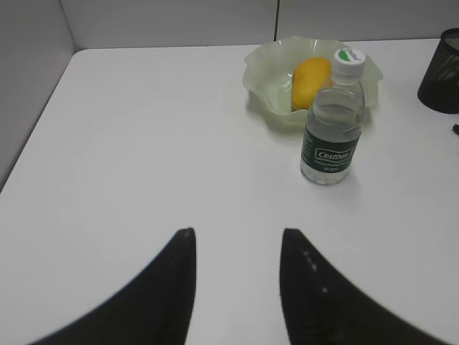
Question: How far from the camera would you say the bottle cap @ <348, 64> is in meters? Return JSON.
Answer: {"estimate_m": 0.34}

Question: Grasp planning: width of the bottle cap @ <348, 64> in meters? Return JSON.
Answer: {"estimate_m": 0.03}

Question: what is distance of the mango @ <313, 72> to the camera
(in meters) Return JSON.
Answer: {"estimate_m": 0.54}

